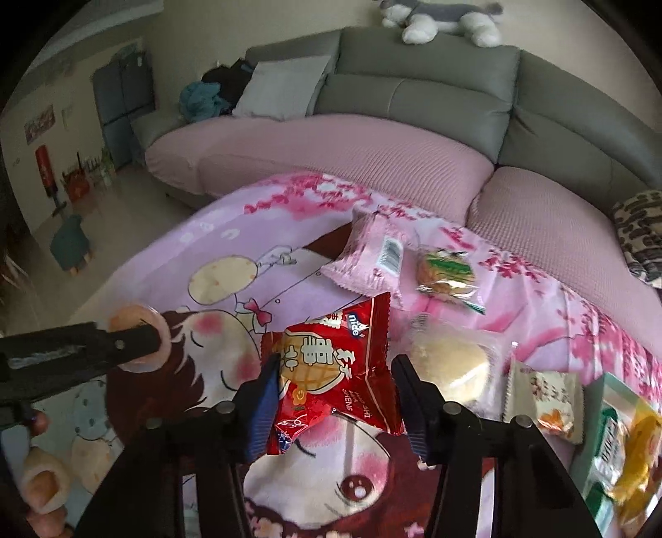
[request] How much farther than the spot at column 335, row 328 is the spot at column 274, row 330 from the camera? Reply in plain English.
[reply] Roughly 2.7 in.
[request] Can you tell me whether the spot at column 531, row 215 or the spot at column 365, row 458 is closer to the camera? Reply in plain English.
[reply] The spot at column 365, row 458, by the look of it.
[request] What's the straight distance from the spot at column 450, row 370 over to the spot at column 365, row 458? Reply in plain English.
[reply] Straight line: 2.9 in.
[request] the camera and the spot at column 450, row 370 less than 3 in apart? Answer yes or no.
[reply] No
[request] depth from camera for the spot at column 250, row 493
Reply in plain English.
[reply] Somewhere near 4.4 in.
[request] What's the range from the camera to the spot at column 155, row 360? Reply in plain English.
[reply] Estimated at 5.0 in.
